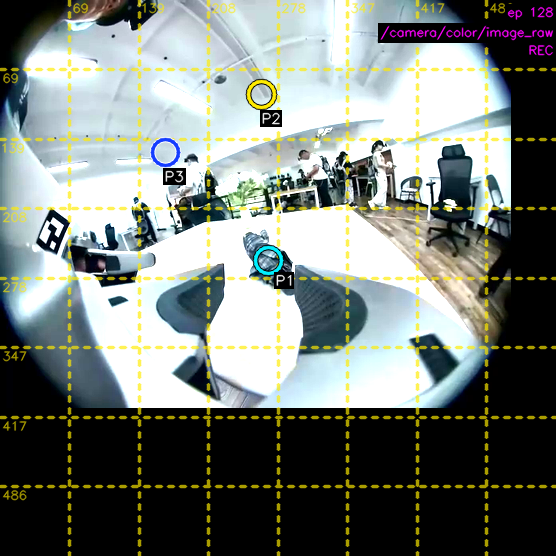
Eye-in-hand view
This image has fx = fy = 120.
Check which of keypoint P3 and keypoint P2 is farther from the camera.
keypoint P3
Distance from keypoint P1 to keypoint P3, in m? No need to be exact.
6.6
